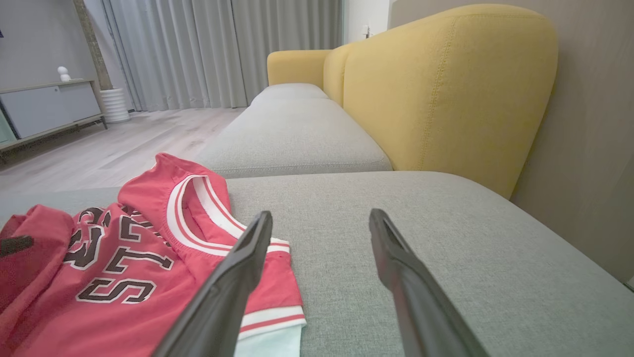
What's the straight distance from point <140, 319> over to point <378, 333> (centimeters)? Write numbers in words. nineteen centimetres
Does this frame include the yellow backrest? (yes/no) yes
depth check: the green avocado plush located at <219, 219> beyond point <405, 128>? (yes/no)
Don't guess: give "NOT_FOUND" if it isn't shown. NOT_FOUND
Measure the straight-line distance from point <333, 29> to point <283, 43>. I need it in centimeters. Write numbers in words. seventy centimetres
